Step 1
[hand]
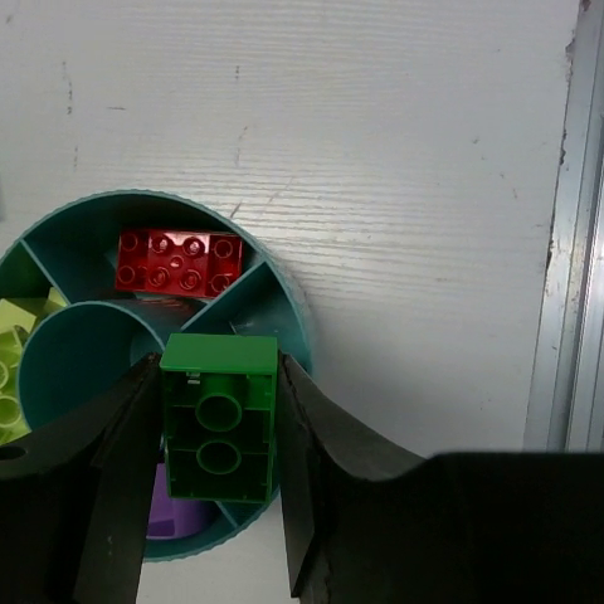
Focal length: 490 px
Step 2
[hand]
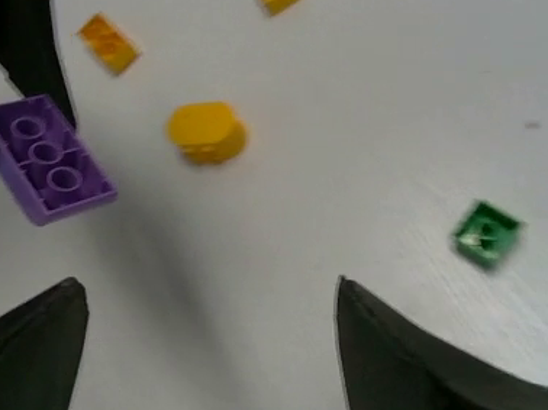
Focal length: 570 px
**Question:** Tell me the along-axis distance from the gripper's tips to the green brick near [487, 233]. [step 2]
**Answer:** About 152 mm.

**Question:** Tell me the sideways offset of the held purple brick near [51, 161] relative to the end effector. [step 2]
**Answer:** Left: 74 mm.

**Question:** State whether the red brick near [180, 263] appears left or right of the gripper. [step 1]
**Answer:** Left.

